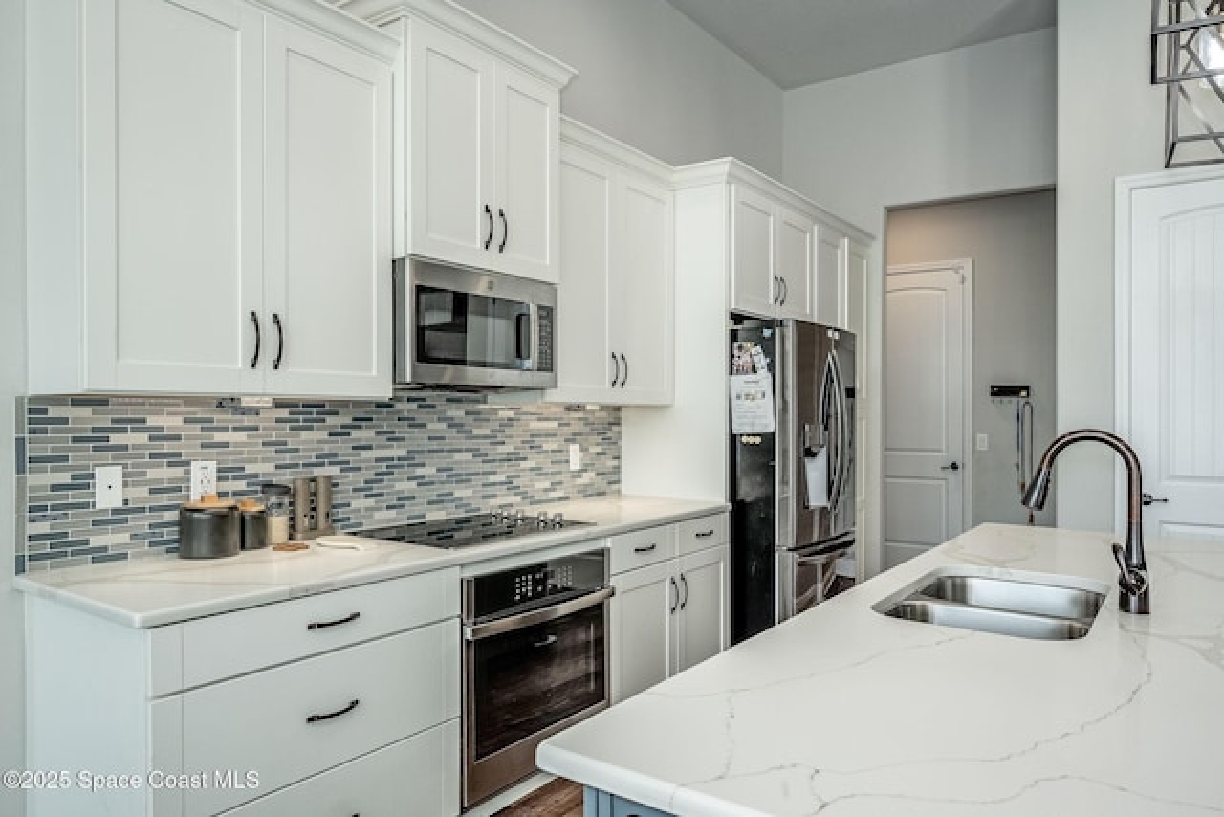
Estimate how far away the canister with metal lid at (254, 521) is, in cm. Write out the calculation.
Endpoints: (252, 498), (254, 550)
Real size ≈ 14.2 cm
Size in pixels = √((254 - 252)² + (550 - 498)²) = 52 px
Focal length ≈ 830 px
Distance = focal length · real size / size in pixels = 830 · 14.2 / 52 = 226.7 cm
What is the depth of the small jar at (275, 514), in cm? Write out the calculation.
Endpoints: (275, 482), (275, 546)
Real size ≈ 18.4 cm
Size in pixels = 546 - 482 = 64 px
Distance = focal length · real size / size in pixels = 830 · 18.4 / 64 = 238.6 cm
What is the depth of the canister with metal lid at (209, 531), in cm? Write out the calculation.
Endpoints: (209, 494), (209, 559)
Real size ≈ 16.9 cm
Size in pixels = 559 - 494 = 65 px
Distance = focal length · real size / size in pixels = 830 · 16.9 / 65 = 215.8 cm
